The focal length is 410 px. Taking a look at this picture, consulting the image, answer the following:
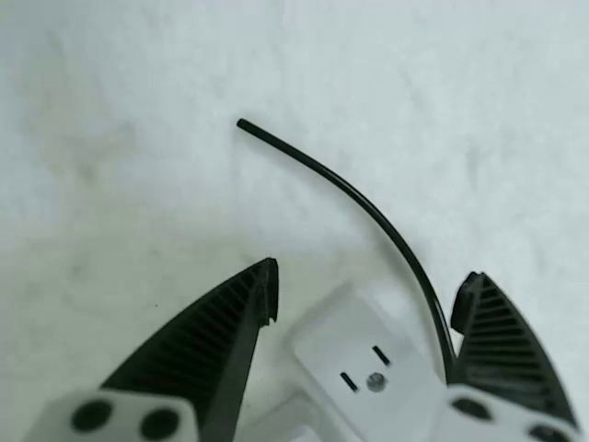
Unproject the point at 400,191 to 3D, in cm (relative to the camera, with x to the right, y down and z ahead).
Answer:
(3.4, -1.0, 14.3)

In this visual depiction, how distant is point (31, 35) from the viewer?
150 mm

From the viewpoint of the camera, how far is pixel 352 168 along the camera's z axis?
14.4 cm

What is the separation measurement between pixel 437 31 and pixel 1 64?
6.16 inches

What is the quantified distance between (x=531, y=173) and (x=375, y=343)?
0.078 meters

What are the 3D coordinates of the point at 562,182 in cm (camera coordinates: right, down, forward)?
(8.7, -1.3, 14.0)

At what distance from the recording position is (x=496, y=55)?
14.1cm

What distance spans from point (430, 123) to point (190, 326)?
10.1cm

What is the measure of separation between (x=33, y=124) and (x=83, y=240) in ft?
0.150

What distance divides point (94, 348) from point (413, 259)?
0.386 ft

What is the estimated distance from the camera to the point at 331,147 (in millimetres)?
144

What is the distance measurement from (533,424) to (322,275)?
85mm

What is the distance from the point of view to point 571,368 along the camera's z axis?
0.141m

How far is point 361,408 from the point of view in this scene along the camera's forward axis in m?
0.125

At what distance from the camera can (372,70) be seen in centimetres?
14.3

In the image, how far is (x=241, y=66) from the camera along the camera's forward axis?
14.6cm

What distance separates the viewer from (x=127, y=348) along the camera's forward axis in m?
0.150

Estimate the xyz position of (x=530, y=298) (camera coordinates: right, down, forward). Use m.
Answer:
(0.077, 0.026, 0.141)
